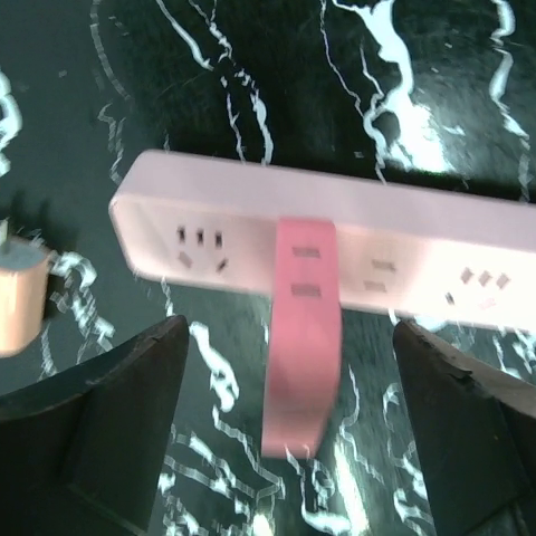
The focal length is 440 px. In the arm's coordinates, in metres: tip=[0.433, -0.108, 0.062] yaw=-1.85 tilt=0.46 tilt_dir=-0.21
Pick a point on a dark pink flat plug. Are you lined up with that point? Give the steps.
Dark pink flat plug: pixel (304, 336)
Where the gripper would land: (291, 328)
Gap right in the image ≈ 0.004 m
Gap up in the image ≈ 0.023 m
Image right, in the arm's axes = (cos(yaw), sin(yaw)) = (cos(-1.85), sin(-1.85)) = (-0.276, -0.961)
Image up, in the arm's axes = (-sin(yaw), cos(yaw)) = (0.961, -0.276)
Move = gap right · image right + gap up · image up = 0.004 · (-0.276, -0.961) + 0.023 · (0.961, -0.276) = (0.021, -0.010) m
Target = tip + move = (0.433, -0.108) + (0.021, -0.010) = (0.454, -0.118) m
Distance to move = √(0.021² + (-0.010)²) = 0.023 m
Lined up (within 0.02 m)? 0.023 ≥ 0.02, so no
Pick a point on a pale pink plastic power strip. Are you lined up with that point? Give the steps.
Pale pink plastic power strip: pixel (519, 262)
Where the gripper would land: (291, 328)
Gap right in the image ≈ 0.073 m
Gap up in the image ≈ 0.025 m
Image right, in the arm's axes = (cos(yaw), sin(yaw)) = (cos(-1.85), sin(-1.85)) = (-0.276, -0.961)
Image up, in the arm's axes = (-sin(yaw), cos(yaw)) = (0.961, -0.276)
Move = gap right · image right + gap up · image up = 0.073 · (-0.276, -0.961) + 0.025 · (0.961, -0.276) = (0.004, -0.077) m
Target = tip + move = (0.433, -0.108) + (0.004, -0.077) = (0.437, -0.185) m
Distance to move = √(0.004² + (-0.077)²) = 0.077 m
Lined up (within 0.02 m)? 0.077 ≥ 0.02, so no
